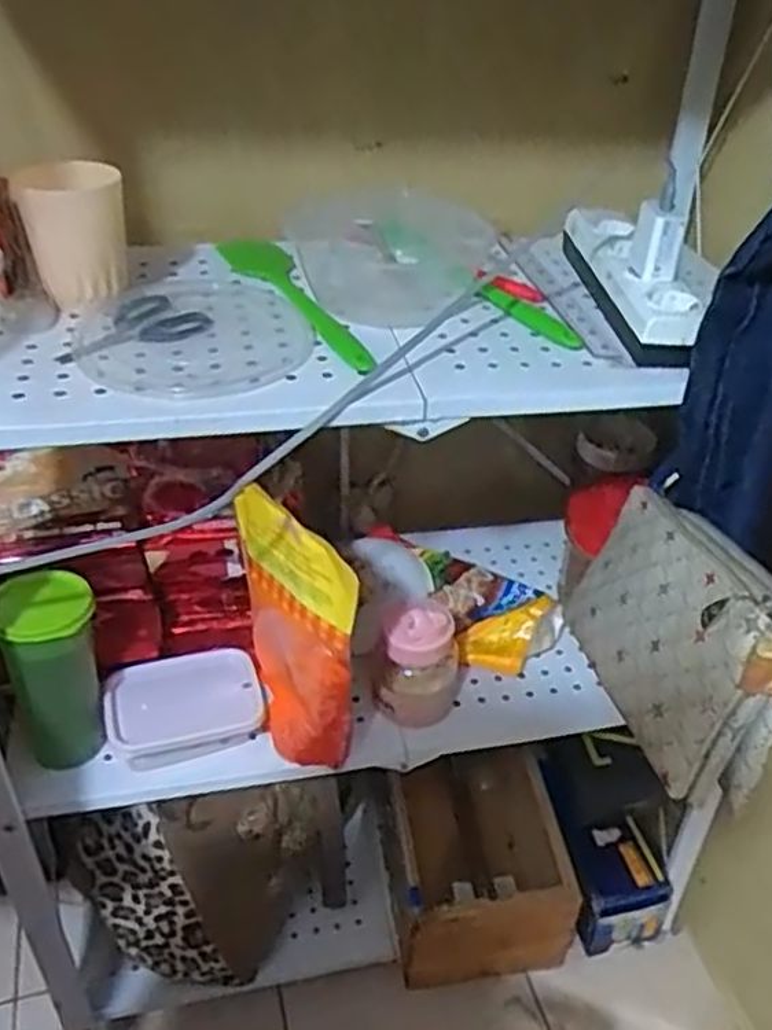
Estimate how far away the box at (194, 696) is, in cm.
80.5
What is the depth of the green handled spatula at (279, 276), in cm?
72.2
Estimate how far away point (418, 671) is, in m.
0.794
